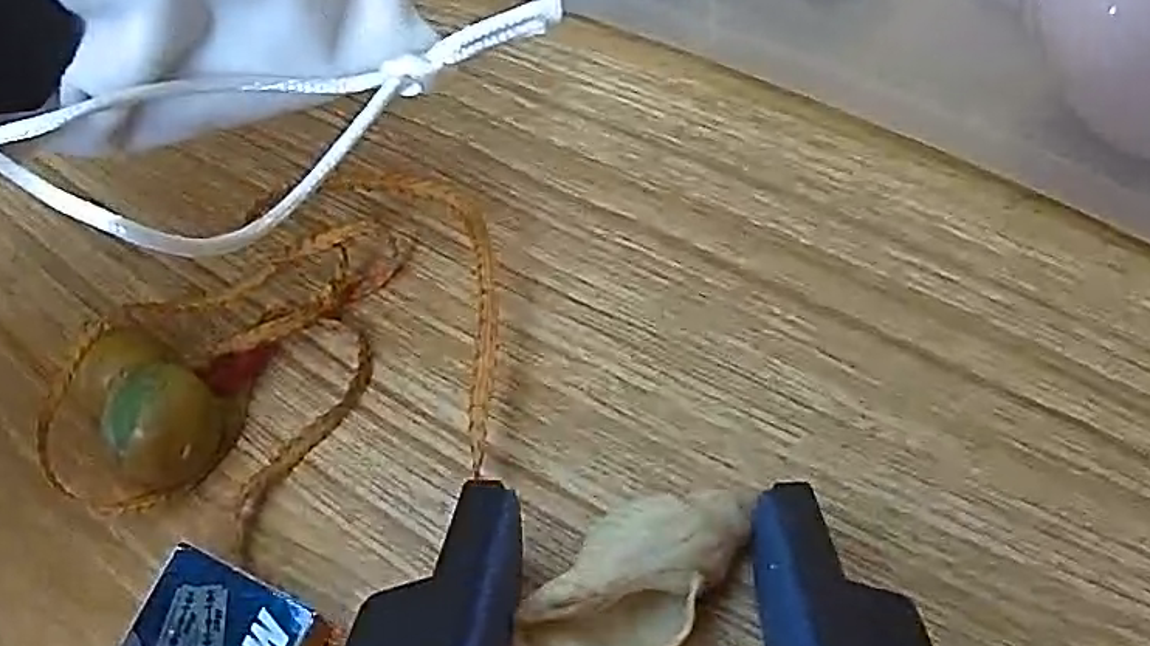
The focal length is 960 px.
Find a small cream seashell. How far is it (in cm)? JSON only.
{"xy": [656, 553], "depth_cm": 11.5}
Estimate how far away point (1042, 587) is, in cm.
11.9
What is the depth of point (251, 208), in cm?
18.1
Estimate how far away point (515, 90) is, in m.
0.193
